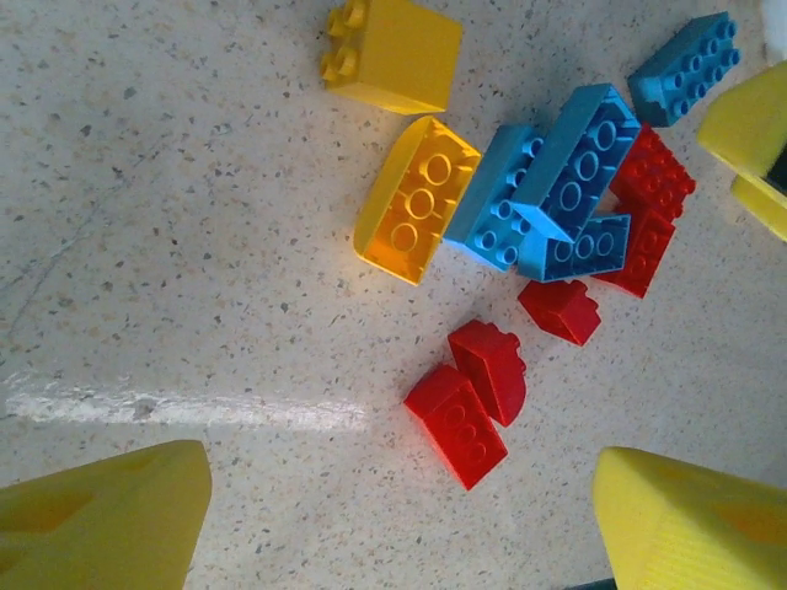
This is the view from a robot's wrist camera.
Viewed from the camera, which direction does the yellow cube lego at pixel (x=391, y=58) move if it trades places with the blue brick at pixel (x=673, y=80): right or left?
right

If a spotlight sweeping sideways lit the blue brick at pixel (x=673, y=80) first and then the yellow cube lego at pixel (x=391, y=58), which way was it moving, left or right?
left

